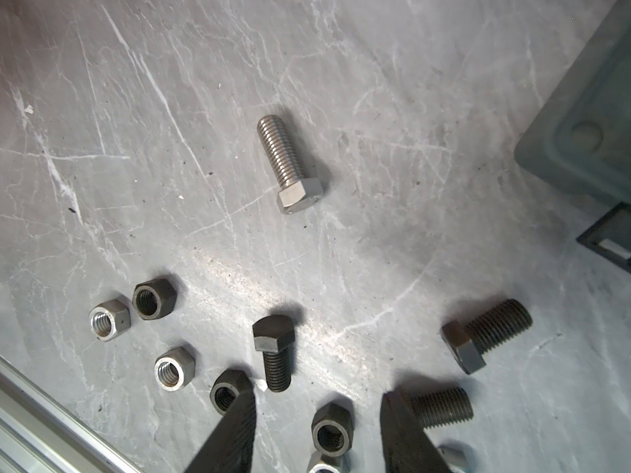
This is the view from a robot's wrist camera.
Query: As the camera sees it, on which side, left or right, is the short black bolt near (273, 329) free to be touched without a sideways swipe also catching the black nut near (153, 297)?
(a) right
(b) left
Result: (a) right
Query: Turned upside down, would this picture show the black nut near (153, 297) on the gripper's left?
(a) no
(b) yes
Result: (a) no
